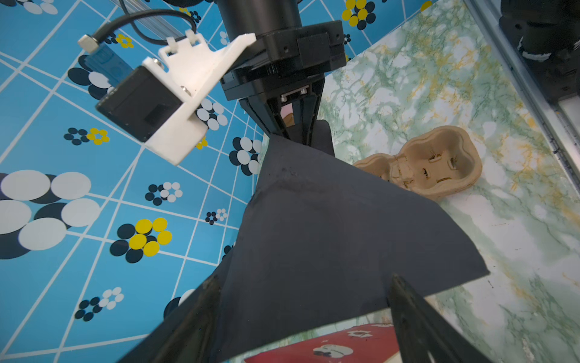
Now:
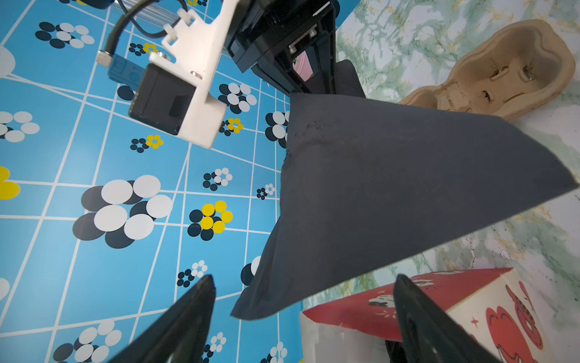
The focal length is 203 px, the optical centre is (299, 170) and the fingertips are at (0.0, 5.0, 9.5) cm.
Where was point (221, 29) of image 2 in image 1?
[226, 62]
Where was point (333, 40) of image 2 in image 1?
[318, 102]
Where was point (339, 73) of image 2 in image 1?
[317, 129]
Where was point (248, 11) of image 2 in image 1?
[254, 56]
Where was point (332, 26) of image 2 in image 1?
[320, 91]
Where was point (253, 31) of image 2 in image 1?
[252, 72]
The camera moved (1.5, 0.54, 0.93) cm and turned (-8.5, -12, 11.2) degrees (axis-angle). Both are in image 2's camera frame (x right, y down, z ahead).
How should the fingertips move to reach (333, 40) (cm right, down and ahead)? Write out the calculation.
In image 1: (318, 102)
Lens distortion: small, but non-square pixels can throw off triangulation
Depth ≈ 16.0 cm
Right of the camera ≈ 2.7 cm
Down from the camera ≈ -9.5 cm
Offset = (right, down, depth) - fingertips = (2.7, -9.5, 16.0) - (0.0, 5.0, 9.5) = (2.7, -14.5, 6.5) cm
Between the fingers? no
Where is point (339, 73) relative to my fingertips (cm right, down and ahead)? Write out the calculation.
In image 1: (317, 129)
Lens distortion: small, but non-square pixels can throw off triangulation
Depth ≈ 18.3 cm
Right of the camera ≈ 3.6 cm
Down from the camera ≈ -8.1 cm
Offset = (right, down, depth) - fingertips = (3.6, -8.1, 18.3) - (0.0, 5.0, 9.5) = (3.6, -13.1, 8.8) cm
Between the fingers? no
